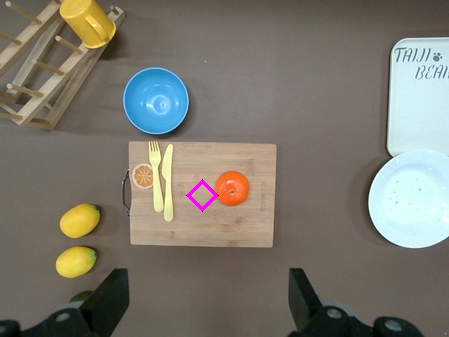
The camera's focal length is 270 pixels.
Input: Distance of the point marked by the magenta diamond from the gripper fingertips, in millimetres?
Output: My estimate: 449 millimeters.
